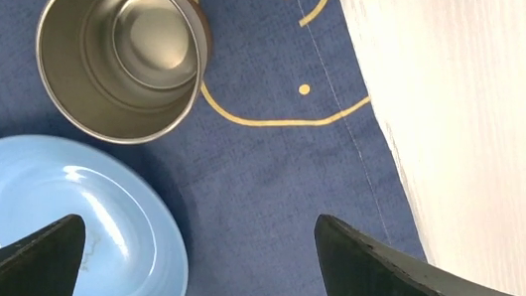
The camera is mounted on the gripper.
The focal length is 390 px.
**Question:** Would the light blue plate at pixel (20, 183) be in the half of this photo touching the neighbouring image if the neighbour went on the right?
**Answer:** no

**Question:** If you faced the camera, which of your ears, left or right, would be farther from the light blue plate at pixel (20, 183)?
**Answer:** left

